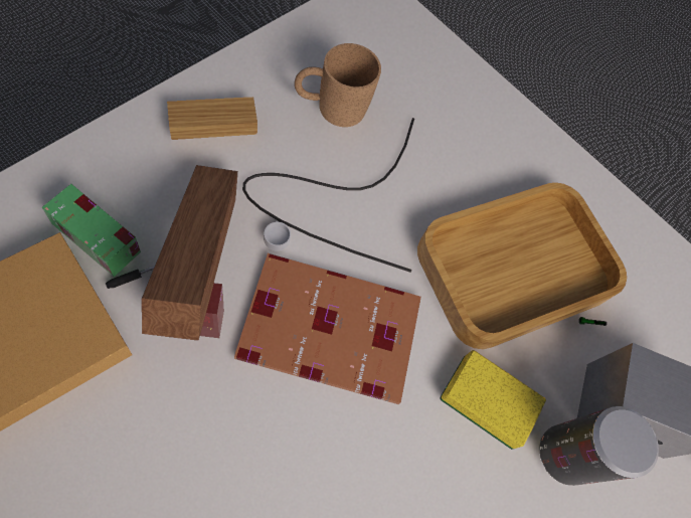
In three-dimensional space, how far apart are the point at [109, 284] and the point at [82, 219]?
Approximately 3 inches.

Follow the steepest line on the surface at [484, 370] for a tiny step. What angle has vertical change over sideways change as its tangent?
Approximately 0°.

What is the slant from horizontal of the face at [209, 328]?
Approximately 90°.

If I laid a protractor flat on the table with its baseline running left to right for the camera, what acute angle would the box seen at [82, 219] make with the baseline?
Approximately 38°.

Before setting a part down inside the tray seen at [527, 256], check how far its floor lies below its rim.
Approximately 1 inch.

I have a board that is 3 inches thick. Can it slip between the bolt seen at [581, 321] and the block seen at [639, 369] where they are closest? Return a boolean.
False

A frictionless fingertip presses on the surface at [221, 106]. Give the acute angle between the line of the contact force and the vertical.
Approximately 0°.

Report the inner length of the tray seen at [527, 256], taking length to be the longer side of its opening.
Approximately 8 inches.

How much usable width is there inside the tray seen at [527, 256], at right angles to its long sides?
Approximately 6 inches.

